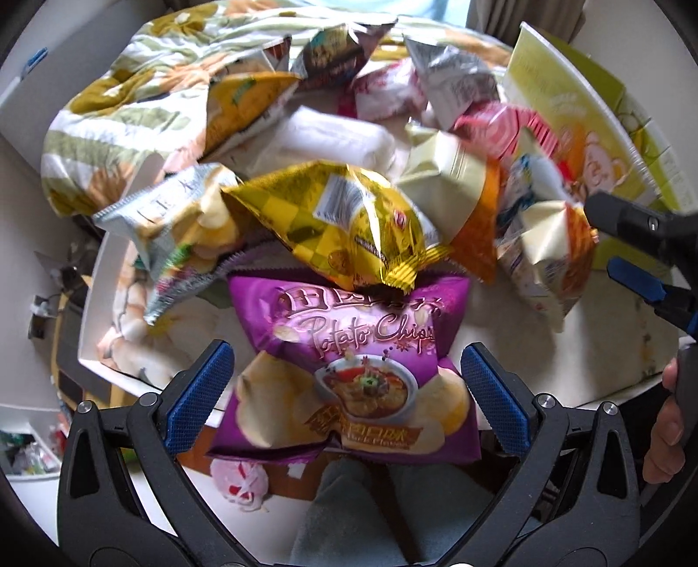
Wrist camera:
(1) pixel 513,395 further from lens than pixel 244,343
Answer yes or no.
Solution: No.
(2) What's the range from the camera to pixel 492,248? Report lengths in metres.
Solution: 0.16 metres.
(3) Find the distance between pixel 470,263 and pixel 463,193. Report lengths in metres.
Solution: 0.05 metres.
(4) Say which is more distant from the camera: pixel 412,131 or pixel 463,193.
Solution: Pixel 412,131.
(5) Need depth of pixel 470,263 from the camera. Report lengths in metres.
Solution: 0.17 metres.
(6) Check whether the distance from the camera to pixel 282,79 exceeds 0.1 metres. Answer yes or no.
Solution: Yes.
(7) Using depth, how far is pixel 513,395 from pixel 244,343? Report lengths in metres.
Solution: 0.16 metres.
